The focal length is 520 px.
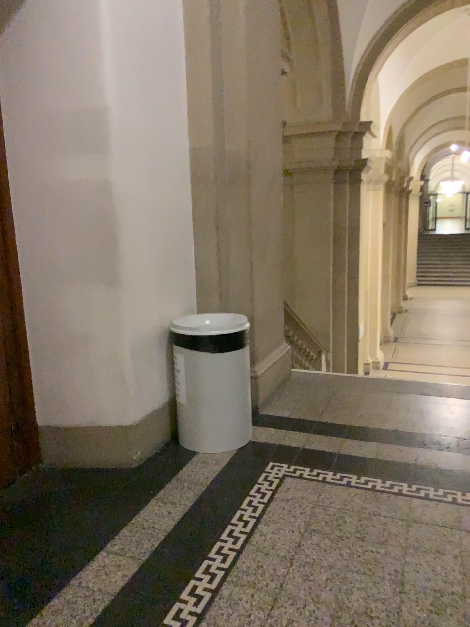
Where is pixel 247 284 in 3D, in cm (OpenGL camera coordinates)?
(9, 15, -346)

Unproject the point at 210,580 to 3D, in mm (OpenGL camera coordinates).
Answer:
(-86, -999, -1889)

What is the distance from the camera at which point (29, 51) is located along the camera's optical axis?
2.46 m

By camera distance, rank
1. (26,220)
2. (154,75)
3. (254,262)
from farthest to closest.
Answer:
(254,262) → (154,75) → (26,220)

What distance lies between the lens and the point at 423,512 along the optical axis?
2258 mm

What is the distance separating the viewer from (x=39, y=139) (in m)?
2.53

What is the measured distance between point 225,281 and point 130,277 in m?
0.86

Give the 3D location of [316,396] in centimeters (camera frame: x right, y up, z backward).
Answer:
(59, -65, -375)

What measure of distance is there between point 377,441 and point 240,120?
6.87 ft

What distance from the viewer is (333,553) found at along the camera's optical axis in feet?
6.57

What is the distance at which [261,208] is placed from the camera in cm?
357

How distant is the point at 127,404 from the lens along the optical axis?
9.03 feet

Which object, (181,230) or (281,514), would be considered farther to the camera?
(181,230)

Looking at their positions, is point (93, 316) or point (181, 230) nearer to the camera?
point (93, 316)

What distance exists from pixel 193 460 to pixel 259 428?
0.55m

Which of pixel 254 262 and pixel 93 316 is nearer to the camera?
pixel 93 316

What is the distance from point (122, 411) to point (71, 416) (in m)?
0.28

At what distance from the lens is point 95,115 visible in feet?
8.13

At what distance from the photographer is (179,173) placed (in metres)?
3.13

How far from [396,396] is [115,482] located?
6.79 feet

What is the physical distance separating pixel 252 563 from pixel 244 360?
1.22 m

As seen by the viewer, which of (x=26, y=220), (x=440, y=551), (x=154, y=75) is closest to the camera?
(x=440, y=551)

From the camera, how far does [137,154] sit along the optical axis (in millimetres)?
2656
